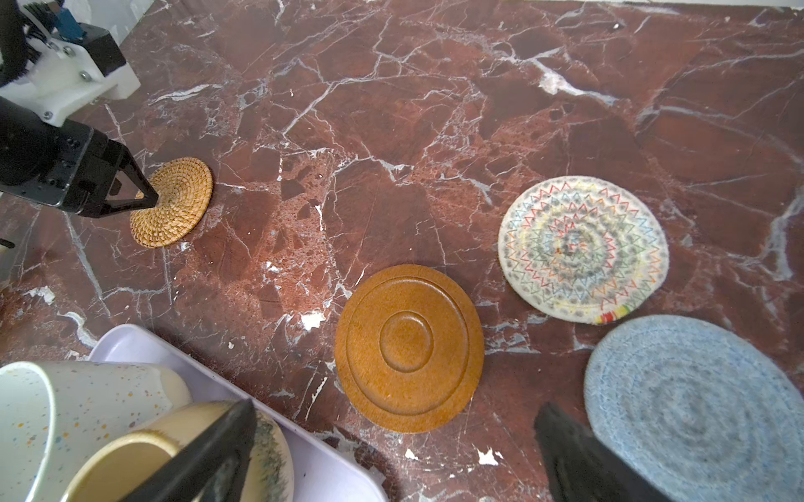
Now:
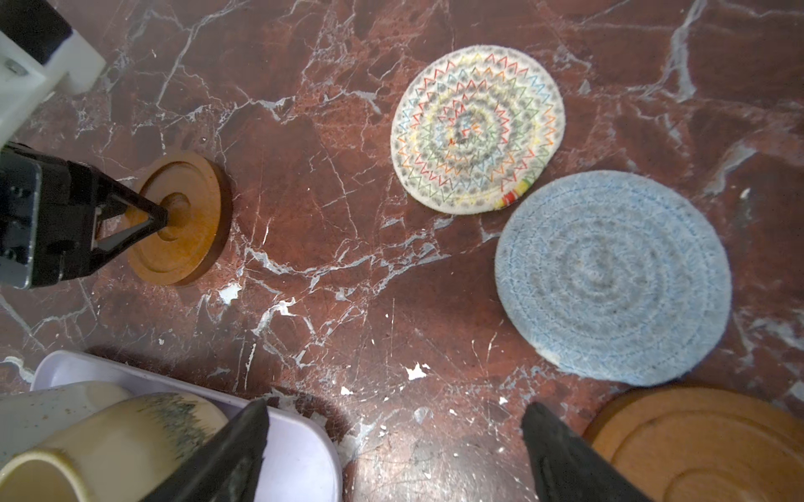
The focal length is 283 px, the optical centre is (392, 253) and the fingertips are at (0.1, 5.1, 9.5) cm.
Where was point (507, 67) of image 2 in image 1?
[619, 203]
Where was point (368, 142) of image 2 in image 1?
[475, 226]
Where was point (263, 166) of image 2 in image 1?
[371, 215]
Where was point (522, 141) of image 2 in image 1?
[626, 271]
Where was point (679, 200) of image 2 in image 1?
[776, 371]
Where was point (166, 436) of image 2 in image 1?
[256, 453]
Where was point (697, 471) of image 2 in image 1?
out of view
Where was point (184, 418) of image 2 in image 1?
[267, 438]
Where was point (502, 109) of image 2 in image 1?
[610, 238]
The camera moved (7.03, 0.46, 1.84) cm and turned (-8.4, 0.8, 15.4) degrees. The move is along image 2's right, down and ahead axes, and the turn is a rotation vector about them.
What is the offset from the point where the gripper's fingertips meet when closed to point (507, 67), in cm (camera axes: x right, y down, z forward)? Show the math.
Match in image 1: (619, 203)
Lens distortion: small
Without the rotation = (619, 203) rotated by (8.4, -0.8, -15.4) degrees = (597, 98)
Shift in x = 597 − 507 = 90 px
Pixels from centre = 597 − 392 = 205 px
Depth = (focal length × move right − pixels from centre × move ahead) ÷ shift = (283 × 7.03 − 205 × 1.84) ÷ 90 = (1989.49 − 377.2) ÷ 90 = 1612.29 ÷ 90 = 17.9 cm
Right of the camera ≈ 7.3 cm
Down from the camera ≈ -11.0 cm
From the fingertips = (right, down, depth) − fingertips = (7.3, -11.0, 17.9) − (0.1, 5.1, 9.5) = (7.2, -16.1, 8.4) cm
If I closed now, would that point be between the fingertips? no
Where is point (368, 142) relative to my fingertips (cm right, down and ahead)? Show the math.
Match in image 1: (475, 226)
Lens distortion: small
Without the rotation = (475, 226) rotated by (8.4, -0.8, -15.4) degrees = (457, 163)
Shift in x = 457 − 368 = 89 px
Pixels from centre = 457 − 392 = 65 px
Depth = (focal length × move right − pixels from centre × move ahead) ÷ shift = (283 × 7.03 − 65 × 1.84) ÷ 89 = (1989.49 − 119.6) ÷ 89 = 1869.89 ÷ 89 = 21.0 cm
Right of the camera ≈ -1.8 cm
Down from the camera ≈ -7.7 cm
From the fingertips = (right, down, depth) − fingertips = (-1.8, -7.7, 21.0) − (0.1, 5.1, 9.5) = (-1.9, -12.8, 11.5) cm
If I closed now, would that point be between the fingertips? no
